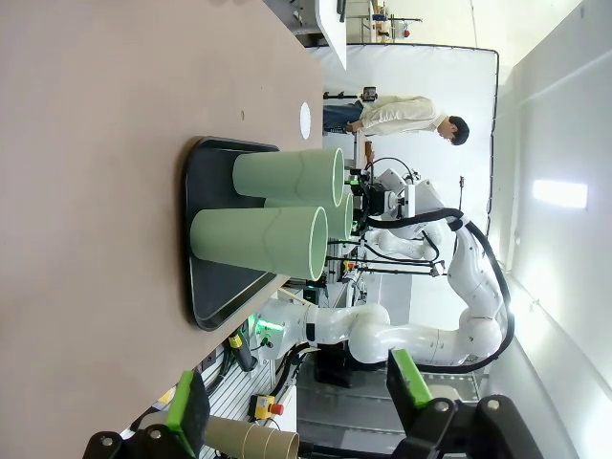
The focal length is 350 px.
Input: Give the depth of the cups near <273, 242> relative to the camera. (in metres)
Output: It's roughly 0.359 metres from the lens.
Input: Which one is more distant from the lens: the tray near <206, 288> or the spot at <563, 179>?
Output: The spot at <563, 179> is further away.
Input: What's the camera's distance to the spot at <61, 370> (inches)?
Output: 8.5 inches, roughly.
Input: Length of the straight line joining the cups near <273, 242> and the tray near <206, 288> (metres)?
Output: About 0.156 metres apart.
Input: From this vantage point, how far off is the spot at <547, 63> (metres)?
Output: Roughly 2.831 metres.
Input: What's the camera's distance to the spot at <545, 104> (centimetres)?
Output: I'd estimate 301.5 centimetres.
